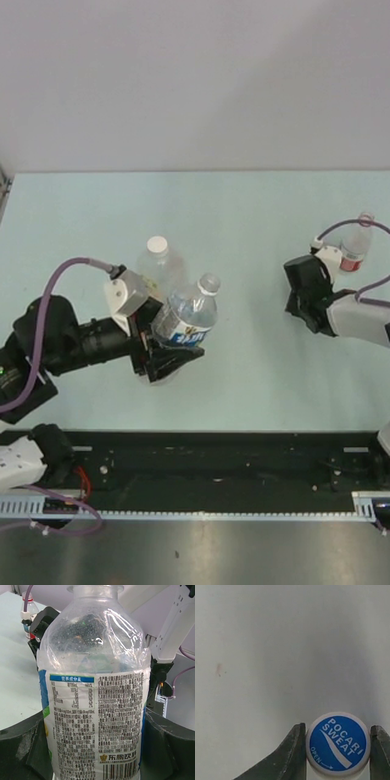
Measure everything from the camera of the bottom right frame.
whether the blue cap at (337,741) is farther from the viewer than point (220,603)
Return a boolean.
false
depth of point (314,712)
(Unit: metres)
0.156 metres
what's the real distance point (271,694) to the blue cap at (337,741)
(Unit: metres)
0.047 metres
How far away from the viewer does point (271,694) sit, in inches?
6.4 inches
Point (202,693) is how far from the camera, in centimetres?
17.1 centimetres
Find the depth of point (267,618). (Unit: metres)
0.160 metres
